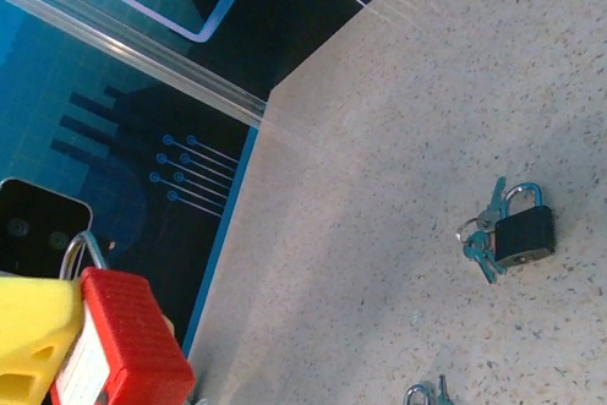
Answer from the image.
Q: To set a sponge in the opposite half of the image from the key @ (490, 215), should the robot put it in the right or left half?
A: left
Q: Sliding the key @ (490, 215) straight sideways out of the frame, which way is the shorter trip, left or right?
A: right
